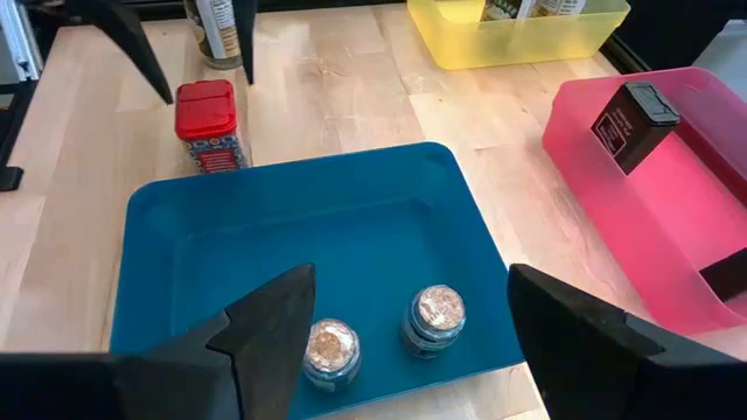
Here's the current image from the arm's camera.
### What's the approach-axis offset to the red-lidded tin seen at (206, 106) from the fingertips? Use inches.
9.0 inches

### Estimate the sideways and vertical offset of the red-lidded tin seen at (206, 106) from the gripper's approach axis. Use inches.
6.0 inches left; 1.1 inches up

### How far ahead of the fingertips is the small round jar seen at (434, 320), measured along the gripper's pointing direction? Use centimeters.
10.8 centimeters

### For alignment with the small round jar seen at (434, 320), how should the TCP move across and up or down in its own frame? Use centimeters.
2.7 centimeters right; 9.6 centimeters down

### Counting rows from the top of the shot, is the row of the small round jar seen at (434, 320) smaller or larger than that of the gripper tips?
larger

